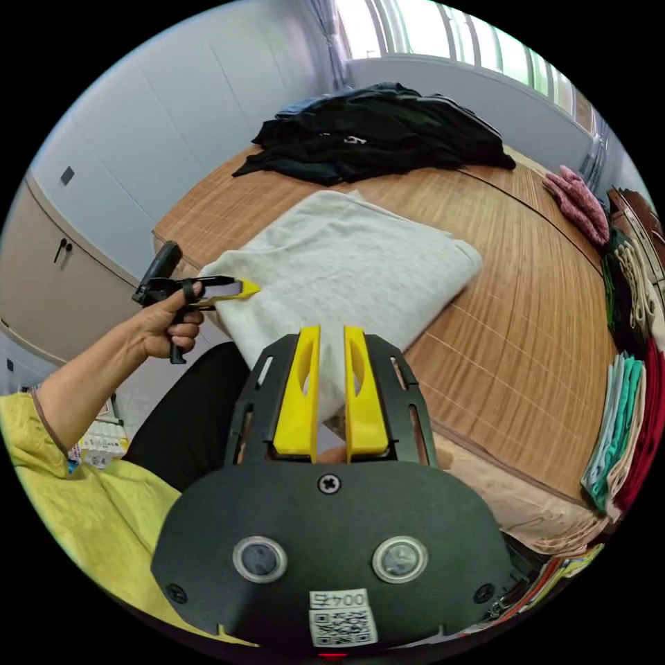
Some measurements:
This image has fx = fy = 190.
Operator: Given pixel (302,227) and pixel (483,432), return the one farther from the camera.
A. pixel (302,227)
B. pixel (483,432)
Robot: A
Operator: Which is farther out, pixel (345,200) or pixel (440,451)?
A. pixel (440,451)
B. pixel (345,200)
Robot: B
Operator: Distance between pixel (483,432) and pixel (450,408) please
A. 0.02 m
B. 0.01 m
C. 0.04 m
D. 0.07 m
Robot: D
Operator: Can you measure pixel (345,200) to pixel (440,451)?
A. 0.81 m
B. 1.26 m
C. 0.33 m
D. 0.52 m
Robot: D
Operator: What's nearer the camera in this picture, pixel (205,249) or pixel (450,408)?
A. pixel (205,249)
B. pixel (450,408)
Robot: B
